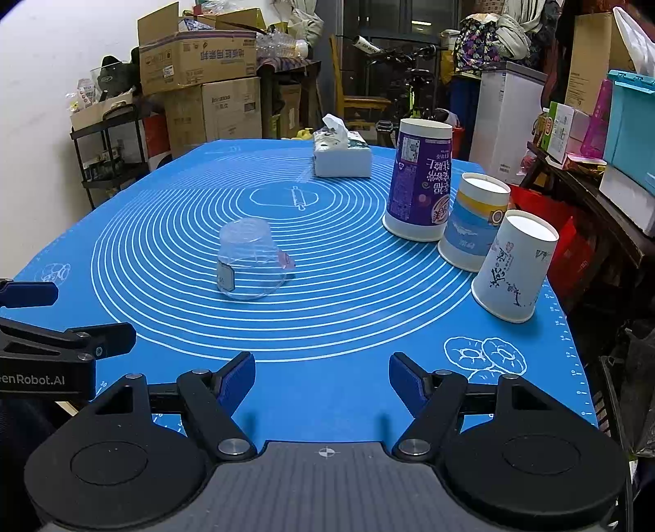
How far from the camera would you say the spot at x=238, y=77 is?
Around 41.6 inches.

How far from the camera would you say the spot at x=407, y=396 is?
Around 4.3 inches.

How far from the camera would you say the spot at x=315, y=179 is?
Around 18.4 inches.

